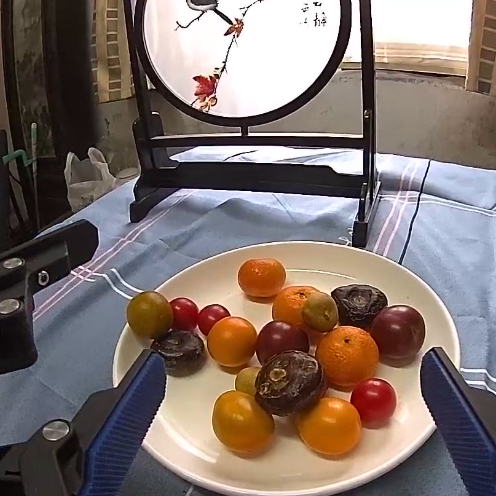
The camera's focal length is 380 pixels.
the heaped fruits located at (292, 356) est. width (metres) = 0.043
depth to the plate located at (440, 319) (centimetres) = 27.0
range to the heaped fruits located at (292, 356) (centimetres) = 22.5
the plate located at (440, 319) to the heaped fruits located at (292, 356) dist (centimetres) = 12.1
